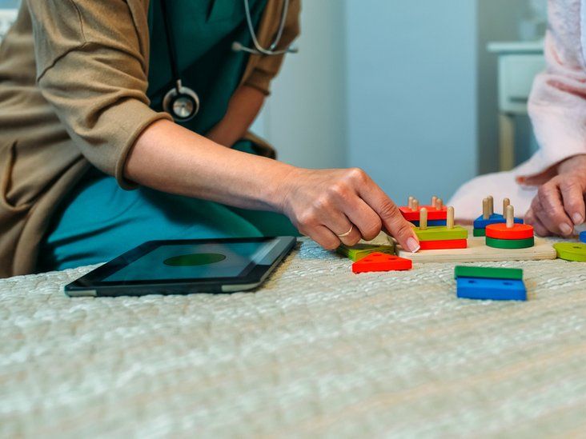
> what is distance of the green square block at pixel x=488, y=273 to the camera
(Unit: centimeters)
I'd estimate 93.7cm.
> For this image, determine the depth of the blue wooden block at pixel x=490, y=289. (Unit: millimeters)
About 905mm.
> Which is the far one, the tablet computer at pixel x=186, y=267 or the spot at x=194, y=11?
That's the spot at x=194, y=11.
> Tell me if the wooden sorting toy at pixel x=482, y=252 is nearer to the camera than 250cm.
yes
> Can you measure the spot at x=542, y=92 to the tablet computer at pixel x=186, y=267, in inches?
About 24.5in, straight-line.
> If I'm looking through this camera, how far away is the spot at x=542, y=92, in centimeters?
The camera is 142.7cm from the spot at x=542, y=92.
